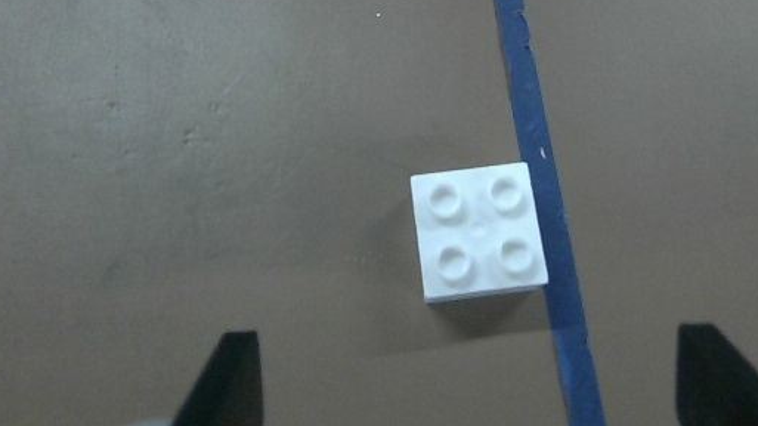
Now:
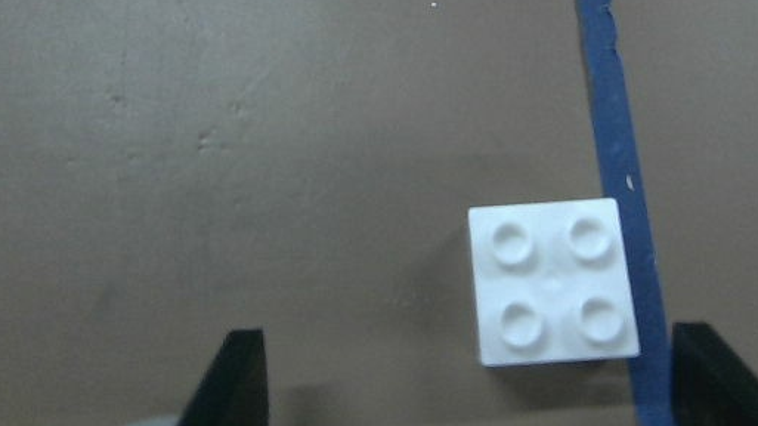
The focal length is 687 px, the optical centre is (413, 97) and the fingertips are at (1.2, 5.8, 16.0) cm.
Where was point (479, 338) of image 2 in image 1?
[422, 278]
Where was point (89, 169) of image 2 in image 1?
[91, 164]
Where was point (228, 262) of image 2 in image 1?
[214, 235]
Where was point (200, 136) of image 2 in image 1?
[185, 132]
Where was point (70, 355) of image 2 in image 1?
[81, 318]
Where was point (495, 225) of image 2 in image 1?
[432, 187]
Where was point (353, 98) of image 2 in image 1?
[314, 95]
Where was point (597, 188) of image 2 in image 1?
[516, 158]
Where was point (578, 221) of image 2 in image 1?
[497, 180]
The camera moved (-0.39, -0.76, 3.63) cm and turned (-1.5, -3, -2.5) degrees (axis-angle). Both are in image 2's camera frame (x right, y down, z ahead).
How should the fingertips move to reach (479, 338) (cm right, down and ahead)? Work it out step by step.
Same point in image 1: (422, 278)
Lens distortion: small
Without the rotation = (422, 278) rotated by (1.5, 3, 2.5) degrees = (450, 260)
Disparity in y = 260 - 338 = -78 px
Pixels from centre = 260 - 97 = 163 px
Depth = (focal length · move down - pixels from centre · move ahead) / disparity = (687 · (-0.76) - 163 · 3.63) / (-78) = (-522.12 - 591.69) / (-78) = -1113.81 / (-78) = 14.3 cm
Right of the camera = (x - centre x) · depth / focal length = (479 - 413) · 14.3 / 687 = 1.4 cm
Down from the camera = (y - centre y) · depth / focal length = (338 - 97) · 14.3 / 687 = 5.0 cm
Offset = (right, down, depth) - fingertips = (1.4, 5.0, 14.3) - (1.2, 5.8, 16.0) = (0.2, -0.8, -1.7) cm
Between the fingers? yes
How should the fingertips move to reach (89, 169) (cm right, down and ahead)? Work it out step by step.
Same point in image 1: (91, 164)
Lens distortion: small
Without the rotation = (91, 164) rotated by (1.5, 3, 2.5) degrees = (132, 132)
Disparity in x = 132 - 89 = 43 px
Pixels from centre = 132 - 413 = -281 px
Depth = (focal length · move right - pixels from centre · move ahead) / disparity = (687 · (-0.39) - (-281) · 3.63) / 43 = (-267.93 - (-1020.03)) / 43 = 752.1 / 43 = 17.5 cm
Right of the camera = (x - centre x) · depth / focal length = (89 - 413) · 17.5 / 687 = -8.3 cm
Down from the camera = (y - centre y) · depth / focal length = (169 - 97) · 17.5 / 687 = 1.8 cm
Offset = (right, down, depth) - fingertips = (-8.3, 1.8, 17.5) - (1.2, 5.8, 16.0) = (-9.5, -4.0, 1.5) cm
Between the fingers? no
